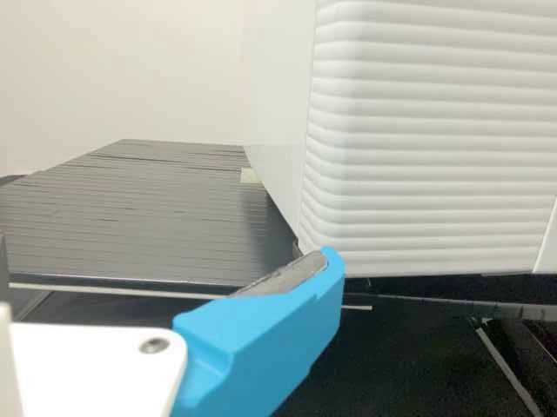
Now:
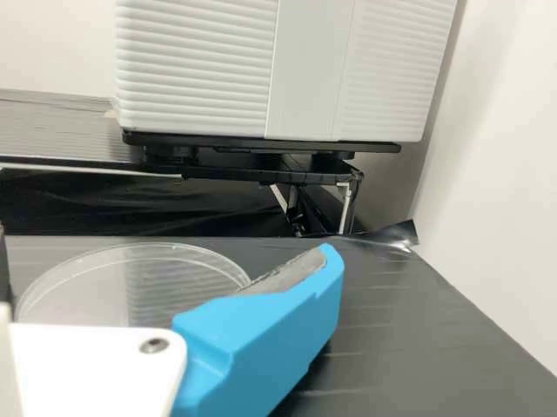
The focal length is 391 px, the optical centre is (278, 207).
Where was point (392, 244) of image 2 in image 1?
out of view
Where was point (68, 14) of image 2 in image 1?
[194, 58]
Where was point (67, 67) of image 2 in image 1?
[192, 113]
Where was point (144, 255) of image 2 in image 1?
out of view
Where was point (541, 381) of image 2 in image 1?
out of view
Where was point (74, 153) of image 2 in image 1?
[228, 269]
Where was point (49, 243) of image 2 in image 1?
out of view
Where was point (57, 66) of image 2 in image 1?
[183, 113]
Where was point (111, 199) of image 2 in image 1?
hidden
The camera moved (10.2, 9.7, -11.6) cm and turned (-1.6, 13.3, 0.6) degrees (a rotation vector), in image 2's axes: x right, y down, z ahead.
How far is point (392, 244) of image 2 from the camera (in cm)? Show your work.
In image 1: out of view, so can't triangulate
Estimated depth ≈ 25.5 cm
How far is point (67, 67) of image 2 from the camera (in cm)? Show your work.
In image 1: (192, 113)
Lens distortion: small
Without the rotation = (192, 113) rotated by (1.6, -13.3, -0.6) degrees = (88, 94)
Disparity in y = 94 - 67 = 27 px
Pixels from centre = 94 - 207 = -113 px
Depth = (focal length * move down - pixels from centre * move ahead) / disparity = (391 * 9.7 - (-113) * (-11.6)) / 27 = (3792.7 - 1310.8) / 27 = 2481.9 / 27 = 91.9 cm
